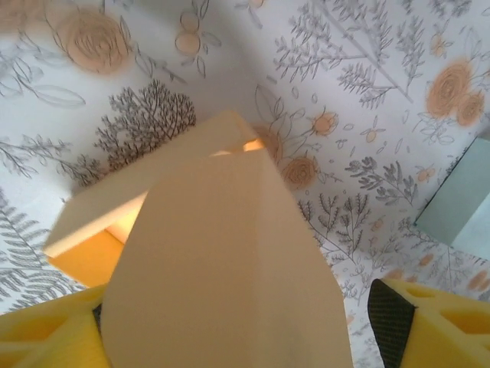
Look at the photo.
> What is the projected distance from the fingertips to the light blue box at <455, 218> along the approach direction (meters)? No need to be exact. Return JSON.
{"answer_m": 0.17}
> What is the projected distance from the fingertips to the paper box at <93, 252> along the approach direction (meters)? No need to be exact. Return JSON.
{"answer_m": 0.06}
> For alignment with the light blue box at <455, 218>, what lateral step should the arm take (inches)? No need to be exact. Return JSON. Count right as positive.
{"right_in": 8}
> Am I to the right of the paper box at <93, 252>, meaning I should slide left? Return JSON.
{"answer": true}
